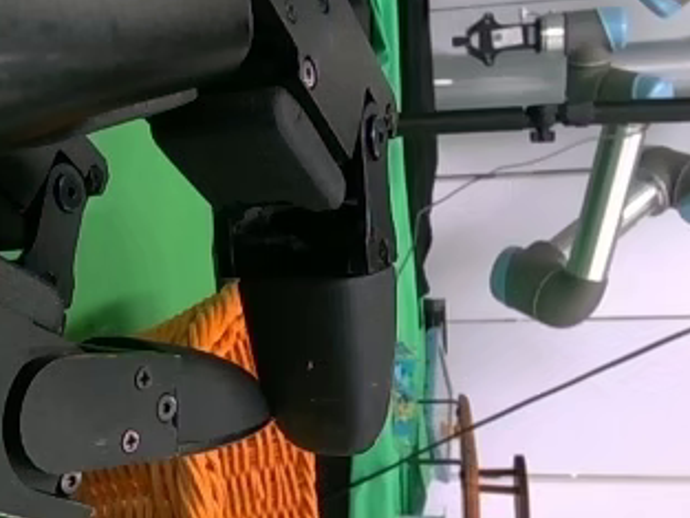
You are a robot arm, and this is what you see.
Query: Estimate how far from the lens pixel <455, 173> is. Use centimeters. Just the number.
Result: 209.9
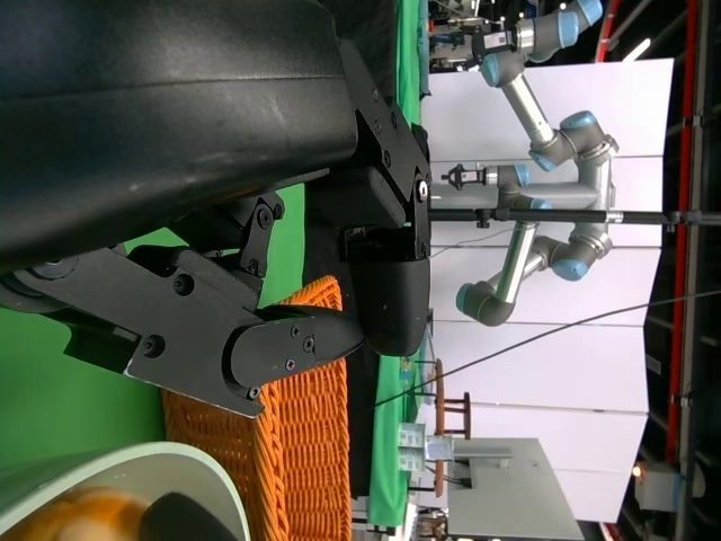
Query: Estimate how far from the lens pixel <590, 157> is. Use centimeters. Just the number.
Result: 159.6
